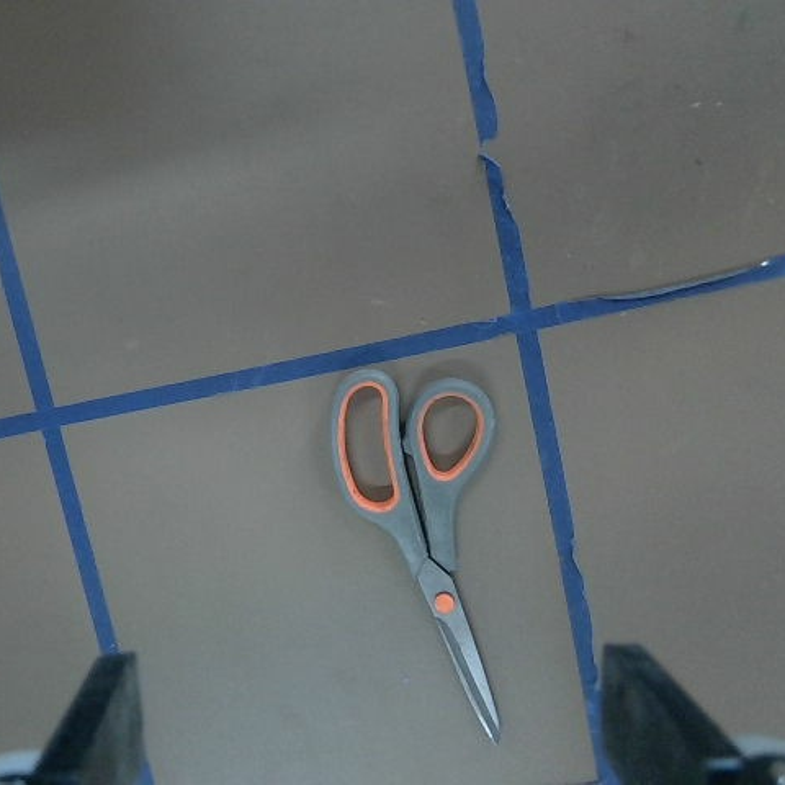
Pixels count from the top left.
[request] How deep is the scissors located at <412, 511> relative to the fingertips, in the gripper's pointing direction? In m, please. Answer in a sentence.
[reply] The scissors located at <412, 511> are 0.204 meters ahead.
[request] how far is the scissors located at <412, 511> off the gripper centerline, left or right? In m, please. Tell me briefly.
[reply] Should be 0.036 meters to the right.
